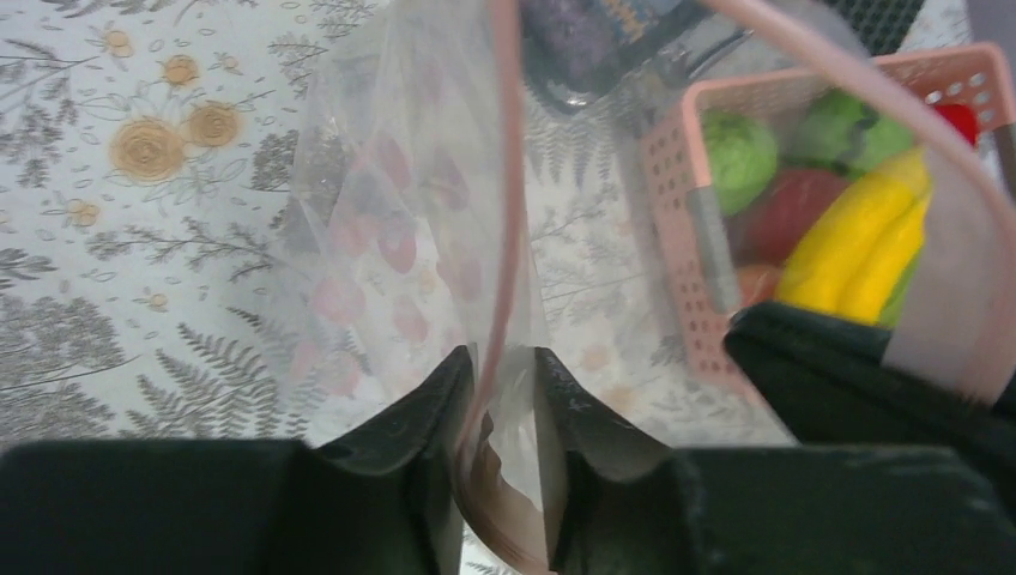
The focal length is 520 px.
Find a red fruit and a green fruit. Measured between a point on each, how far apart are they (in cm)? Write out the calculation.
Red fruit: at (805, 191), depth ≈ 34.8 cm
Green fruit: at (742, 149), depth ≈ 33.3 cm
Difference in the image plane ≈ 5.6 cm
Depth difference = 34.8 - 33.3 = 1.5 cm
Distance = √(difference in the image plane² + depth difference²) = √(5.6² + 1.5²) = 5.8 cm
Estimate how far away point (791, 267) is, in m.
0.32
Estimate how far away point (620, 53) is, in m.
0.36
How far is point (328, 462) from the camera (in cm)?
4.0
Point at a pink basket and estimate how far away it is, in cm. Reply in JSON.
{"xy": [954, 74], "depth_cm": 40.9}
